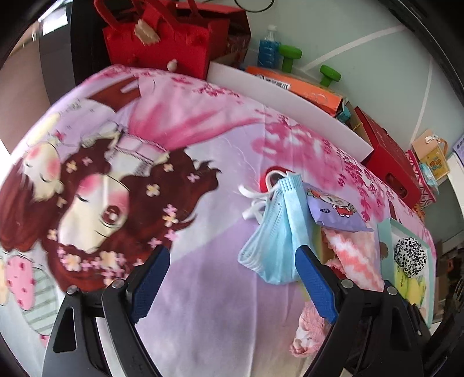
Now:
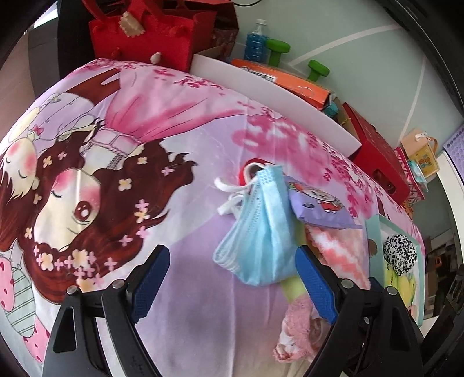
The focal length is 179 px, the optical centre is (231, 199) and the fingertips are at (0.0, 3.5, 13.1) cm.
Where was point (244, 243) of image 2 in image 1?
[267, 246]
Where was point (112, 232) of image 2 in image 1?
[141, 235]
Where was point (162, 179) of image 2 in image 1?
[189, 185]
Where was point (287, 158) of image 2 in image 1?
[303, 165]
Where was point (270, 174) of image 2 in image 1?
[290, 182]
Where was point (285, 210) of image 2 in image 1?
[304, 214]
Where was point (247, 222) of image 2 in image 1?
[269, 226]
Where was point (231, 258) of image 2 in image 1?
[255, 259]
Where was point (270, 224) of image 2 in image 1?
[291, 227]
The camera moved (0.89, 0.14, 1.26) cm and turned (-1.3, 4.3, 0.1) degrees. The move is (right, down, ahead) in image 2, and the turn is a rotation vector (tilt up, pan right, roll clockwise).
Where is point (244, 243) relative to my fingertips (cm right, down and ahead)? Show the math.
In image 1: (267, 246)
Lens distortion: small
Corrected for the turn = (267, 246) rotated by (1.3, -4.3, -0.1) degrees = (253, 241)
Disparity in x = 253 - 244 = 9 px, too small to triangulate
Depth ≈ 12.5 cm
Right of the camera ≈ 1.0 cm
Down from the camera ≈ 3.2 cm
Offset = (right, down, depth) - fingertips = (1.0, 3.2, 12.5) - (0.0, 3.5, 13.1) = (1.0, -0.3, -0.6) cm
Would closing now pinch that exact spot? yes
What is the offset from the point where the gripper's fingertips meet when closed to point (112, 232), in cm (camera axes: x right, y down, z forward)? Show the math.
In image 1: (141, 235)
Lens distortion: too large to triangulate
Depth ≈ 11.8 cm
Right of the camera ≈ -9.5 cm
Down from the camera ≈ 2.6 cm
Offset = (right, down, depth) - fingertips = (-9.5, 2.6, 11.8) - (0.0, 3.5, 13.1) = (-9.5, -0.9, -1.3) cm
Would closing now pinch that exact spot? no
